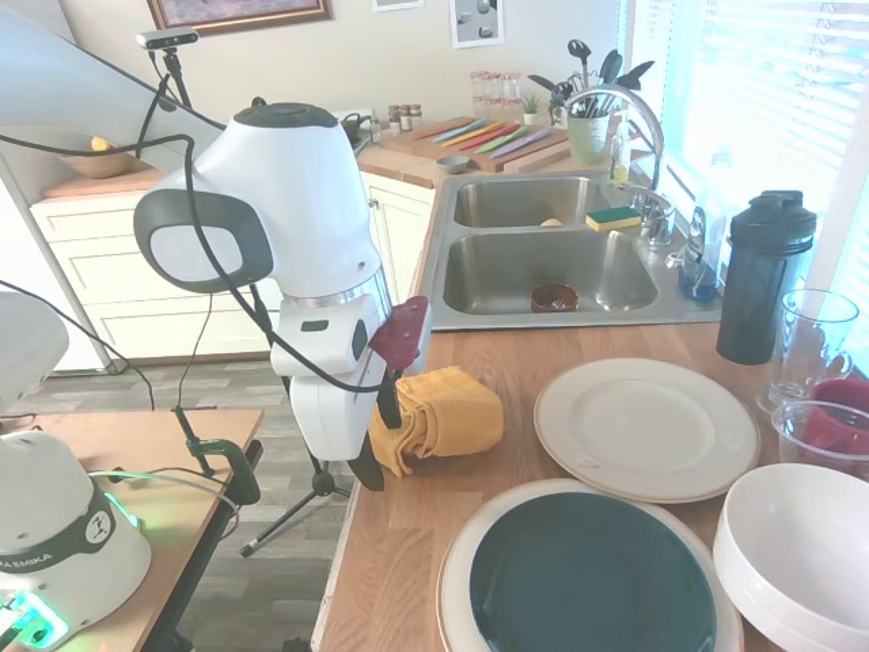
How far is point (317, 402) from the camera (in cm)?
40.4
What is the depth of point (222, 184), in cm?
37.6
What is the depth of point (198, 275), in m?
0.396
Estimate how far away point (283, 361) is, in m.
0.398
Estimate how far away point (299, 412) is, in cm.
41.0
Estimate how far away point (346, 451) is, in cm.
42.2
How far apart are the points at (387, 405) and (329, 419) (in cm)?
17.5
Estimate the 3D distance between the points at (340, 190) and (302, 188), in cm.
2.7
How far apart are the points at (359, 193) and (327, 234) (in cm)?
4.0
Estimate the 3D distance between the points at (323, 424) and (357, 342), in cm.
6.8
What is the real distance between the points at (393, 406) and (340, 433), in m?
0.169
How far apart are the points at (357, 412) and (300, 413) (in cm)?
5.1
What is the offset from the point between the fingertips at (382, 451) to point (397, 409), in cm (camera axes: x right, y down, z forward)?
1.4, -4.1, 2.2
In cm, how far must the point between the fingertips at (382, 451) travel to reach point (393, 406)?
4.9
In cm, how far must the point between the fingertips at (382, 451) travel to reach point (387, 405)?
5.0
